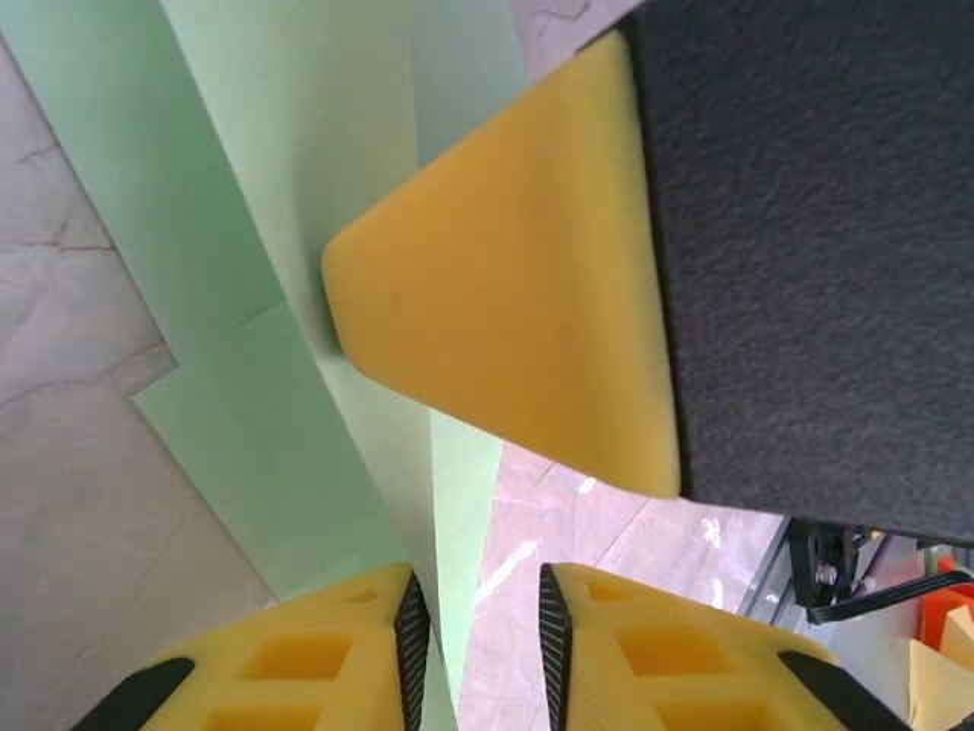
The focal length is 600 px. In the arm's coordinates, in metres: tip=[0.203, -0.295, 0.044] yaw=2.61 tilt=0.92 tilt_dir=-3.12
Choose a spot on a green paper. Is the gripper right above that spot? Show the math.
Green paper: at (102, 64)
Spot straight below the gripper: (369, 553)
Error right in the image ≈ -0.043 m
Error up in the image ≈ 0.076 m
Image right, in the arm's axes = (cos(yaw), sin(yaw)) = (cos(2.61), sin(2.61)) = (-0.862, 0.507)
Image up, in the arm's axes = (-sin(yaw), cos(yaw)) = (-0.507, -0.862)
Move = error right · image right + error up · image up = -0.043 · (-0.862, 0.507) + 0.076 · (-0.507, -0.862) = (-0.001, -0.087) m
Target = tip + move = (0.203, -0.295) + (-0.001, -0.087) = (0.202, -0.382) m
Length of the move = √((-0.001)² + (-0.087)²) = 0.087 m
Lined up (within 0.02 m)? 0.087 ≥ 0.02, so no
